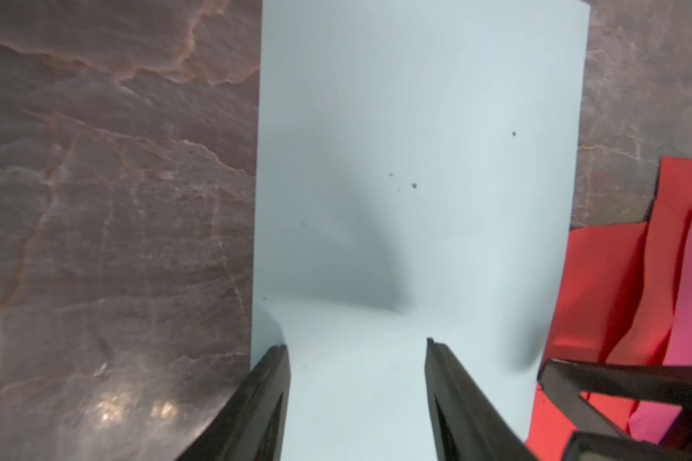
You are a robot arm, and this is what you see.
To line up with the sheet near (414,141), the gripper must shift right.
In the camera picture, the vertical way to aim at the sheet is up.
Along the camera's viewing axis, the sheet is 10.6 centimetres out.
